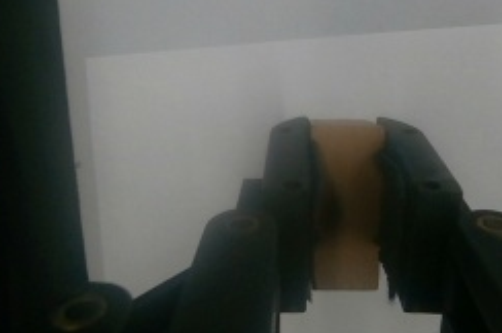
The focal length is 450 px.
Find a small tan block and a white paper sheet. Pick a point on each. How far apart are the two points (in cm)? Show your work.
Small tan block: pixel (346, 206), depth ≈ 10.1 cm
White paper sheet: pixel (180, 153), depth ≈ 14.5 cm
Difference across the image ≈ 5.1 cm
Depth difference = 14.5 − 10.1 = 4.4 cm
Distance = √(difference across the image² + depth difference²) = √(5.1² + 4.4²) = 6.7 cm
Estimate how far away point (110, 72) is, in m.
0.144
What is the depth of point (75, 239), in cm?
14.2
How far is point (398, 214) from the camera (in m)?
0.084
